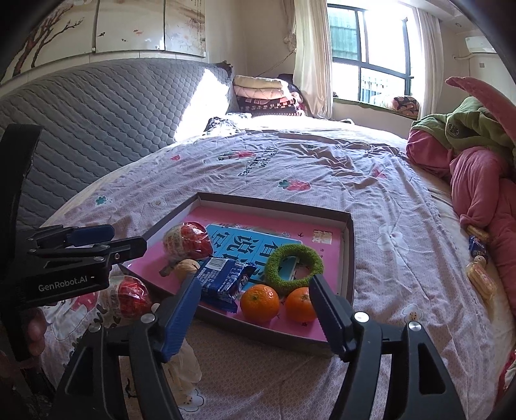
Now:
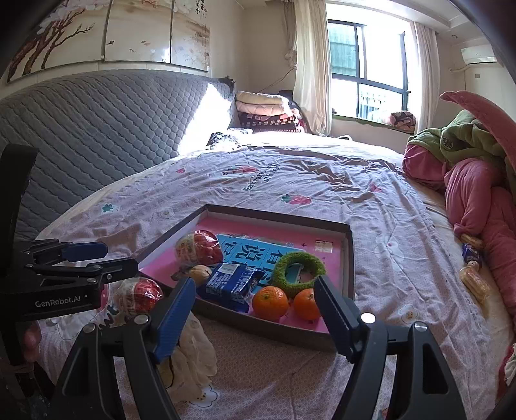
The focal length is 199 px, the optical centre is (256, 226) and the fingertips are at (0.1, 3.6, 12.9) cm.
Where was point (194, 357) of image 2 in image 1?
[178, 362]
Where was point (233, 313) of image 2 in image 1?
[219, 315]
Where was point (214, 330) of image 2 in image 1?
[201, 331]
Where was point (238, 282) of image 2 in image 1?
[226, 280]
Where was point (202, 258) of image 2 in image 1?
[190, 252]
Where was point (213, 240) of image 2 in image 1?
[201, 232]
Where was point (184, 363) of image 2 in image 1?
[166, 369]
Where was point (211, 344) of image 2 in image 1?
[192, 350]
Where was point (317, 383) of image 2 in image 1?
[309, 392]
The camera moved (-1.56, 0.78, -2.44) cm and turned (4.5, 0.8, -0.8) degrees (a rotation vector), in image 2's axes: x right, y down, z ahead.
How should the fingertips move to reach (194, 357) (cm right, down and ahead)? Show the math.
In image 1: (178, 362)
Lens distortion: too large to triangulate
Estimated depth ≈ 13.4 cm
Right of the camera ≈ -5.1 cm
Down from the camera ≈ 11.0 cm
Offset = (right, down, depth) − fingertips = (-5.1, 11.0, 13.4) − (0.1, 3.6, 12.9) = (-5.2, 7.4, 0.5) cm
Between the fingers? no
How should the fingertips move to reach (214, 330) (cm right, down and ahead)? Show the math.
In image 1: (201, 331)
Lens distortion: large, but it mostly cancels out here
With the camera's turn undone = (201, 331) rotated by (-4.5, -0.8, 0.8) degrees = (194, 352)
Parallax in y = 352 − 330 = 22 px
Pixels from centre = 352 − 226 = 126 px
Depth = (focal length × move down − pixels from centre × move ahead) ÷ parallax = (199 × 0.78 − 126 × (-2.44)) ÷ 22 = (155.22 − (-307.44)) ÷ 22 = 462.66 ÷ 22 = 21.0 cm
Right of the camera ≈ -5.0 cm
Down from the camera ≈ 12.5 cm
Offset = (right, down, depth) − fingertips = (-5.0, 12.5, 21.0) − (0.1, 3.6, 12.9) = (-5.1, 8.9, 8.1) cm
Between the fingers? no
